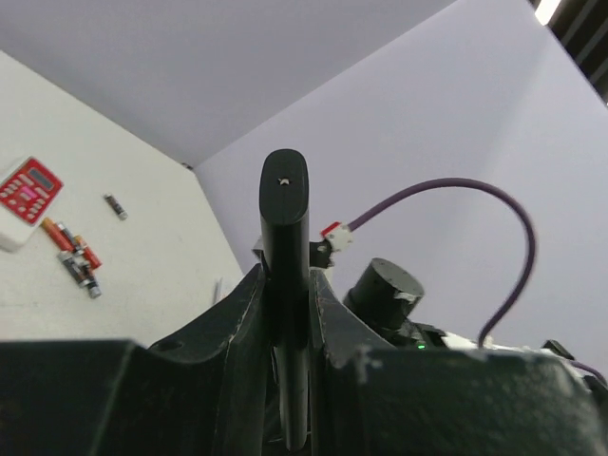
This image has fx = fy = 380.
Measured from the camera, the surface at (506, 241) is 79.3 cm away.
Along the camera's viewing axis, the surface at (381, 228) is 86.6 cm out.
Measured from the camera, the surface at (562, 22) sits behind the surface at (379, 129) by 155.4 cm.
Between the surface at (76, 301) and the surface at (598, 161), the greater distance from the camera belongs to the surface at (598, 161).
